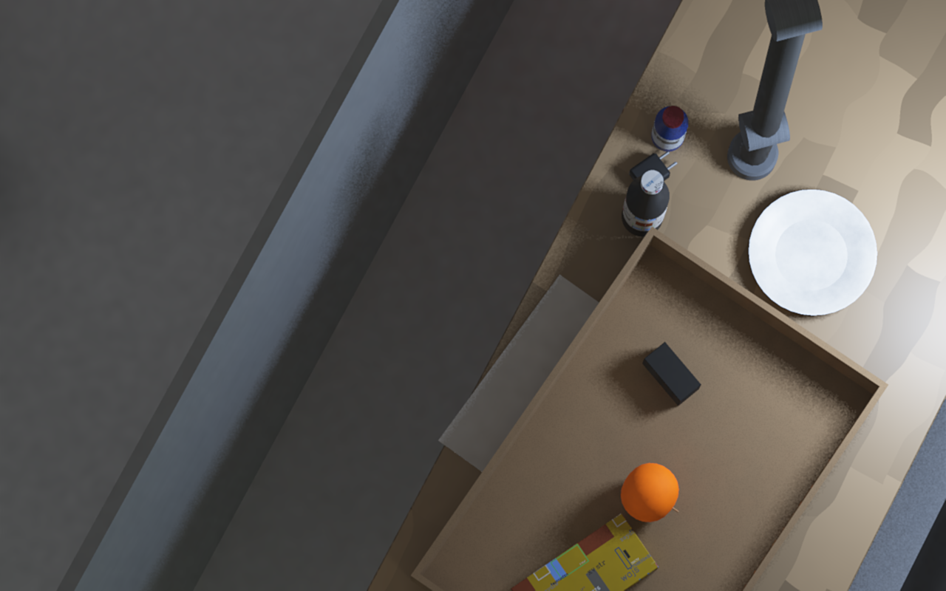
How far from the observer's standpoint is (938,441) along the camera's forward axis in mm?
5222

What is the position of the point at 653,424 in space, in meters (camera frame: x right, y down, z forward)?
(0.257, 0.183, 4.504)

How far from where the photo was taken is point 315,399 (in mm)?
5227

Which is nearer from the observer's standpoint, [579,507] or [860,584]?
[579,507]

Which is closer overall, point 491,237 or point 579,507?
point 579,507

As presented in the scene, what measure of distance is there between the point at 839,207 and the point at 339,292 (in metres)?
0.91

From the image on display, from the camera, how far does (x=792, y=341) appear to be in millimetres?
4528

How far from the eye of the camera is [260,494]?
5197 mm

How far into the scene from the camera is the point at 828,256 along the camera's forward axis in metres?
4.55

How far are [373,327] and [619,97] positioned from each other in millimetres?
570

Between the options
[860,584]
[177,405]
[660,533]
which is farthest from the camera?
[860,584]

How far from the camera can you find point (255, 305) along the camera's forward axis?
168.24 inches

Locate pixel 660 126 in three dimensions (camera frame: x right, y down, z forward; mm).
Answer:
(266, -239, 4492)

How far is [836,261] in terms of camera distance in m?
4.55

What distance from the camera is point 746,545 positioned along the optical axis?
447.3cm

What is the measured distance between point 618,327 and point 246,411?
58.7 centimetres

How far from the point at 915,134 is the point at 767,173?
0.746ft
